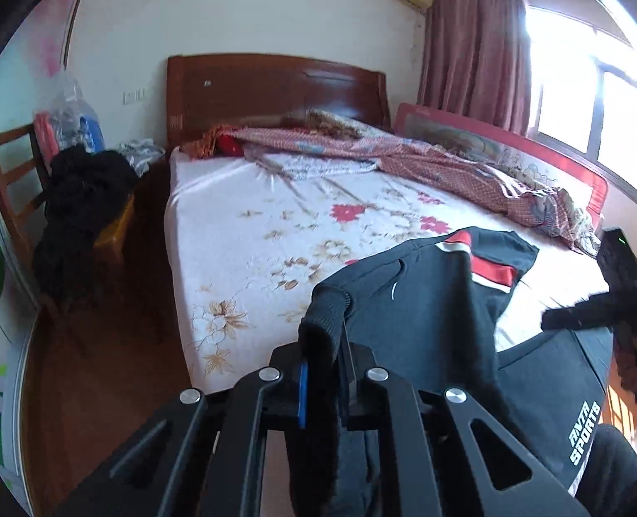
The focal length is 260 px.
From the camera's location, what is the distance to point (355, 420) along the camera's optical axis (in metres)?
0.065

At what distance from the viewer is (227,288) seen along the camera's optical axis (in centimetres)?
36.2

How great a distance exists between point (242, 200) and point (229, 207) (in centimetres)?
6.6

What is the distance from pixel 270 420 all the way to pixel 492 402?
24.4 cm

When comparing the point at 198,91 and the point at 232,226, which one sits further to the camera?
the point at 198,91

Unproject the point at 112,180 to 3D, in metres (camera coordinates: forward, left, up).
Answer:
(0.581, 0.648, 0.251)

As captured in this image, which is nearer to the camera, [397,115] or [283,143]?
[283,143]

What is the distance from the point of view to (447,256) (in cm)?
37.6

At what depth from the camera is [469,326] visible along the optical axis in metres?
0.255

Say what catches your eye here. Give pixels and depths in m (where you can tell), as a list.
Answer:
- wooden headboard [269, 89]: 1.469 m
- window [589, 110]
- red bed rail [485, 139]: 1.332 m
- patterned quilt [423, 159]: 1.040 m

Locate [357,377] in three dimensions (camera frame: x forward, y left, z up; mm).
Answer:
(78, -13, -39)

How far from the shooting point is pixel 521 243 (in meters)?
0.584

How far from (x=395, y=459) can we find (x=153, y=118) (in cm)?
183.7

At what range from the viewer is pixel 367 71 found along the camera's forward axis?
1742mm

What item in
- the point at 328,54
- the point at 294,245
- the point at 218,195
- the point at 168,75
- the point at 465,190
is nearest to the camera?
the point at 294,245

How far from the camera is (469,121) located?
4.530 ft

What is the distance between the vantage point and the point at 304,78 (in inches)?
60.88

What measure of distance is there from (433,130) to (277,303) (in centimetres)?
195.3
